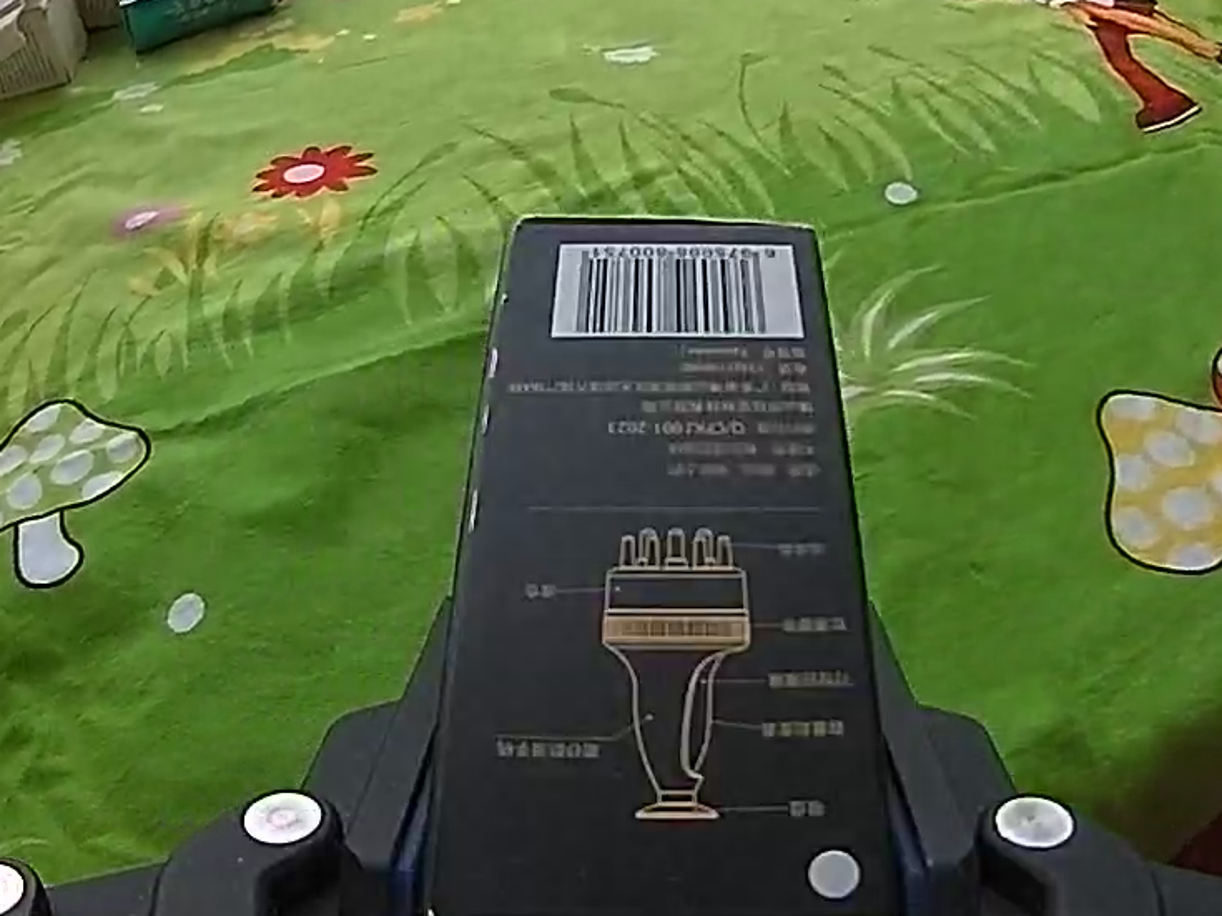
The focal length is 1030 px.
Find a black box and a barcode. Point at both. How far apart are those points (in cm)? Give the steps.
Black box: pixel (664, 808), depth ≈ 7.7 cm
Barcode: pixel (617, 291), depth ≈ 11.5 cm
Gap across the image ≈ 4.4 cm
Depth gap = 11.5 - 7.7 = 3.8 cm
Straight-line distance = √(gap across the image² + depth gap²) = √(4.4² + 3.8²) = 5.8 cm
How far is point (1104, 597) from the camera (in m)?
0.201
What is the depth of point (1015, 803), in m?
0.077
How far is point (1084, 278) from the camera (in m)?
0.277
